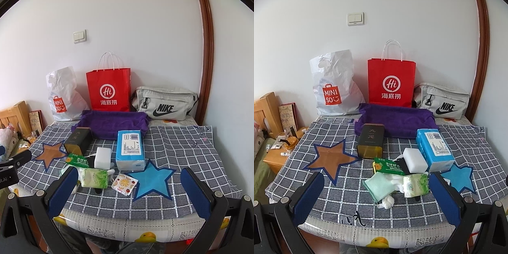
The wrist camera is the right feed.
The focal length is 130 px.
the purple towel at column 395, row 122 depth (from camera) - 57.7 cm
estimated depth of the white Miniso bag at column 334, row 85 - 49.4 cm
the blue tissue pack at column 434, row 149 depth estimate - 36.2 cm
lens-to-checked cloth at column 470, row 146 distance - 44.9 cm
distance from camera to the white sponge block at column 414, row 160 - 33.0 cm
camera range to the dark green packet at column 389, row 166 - 32.4 cm
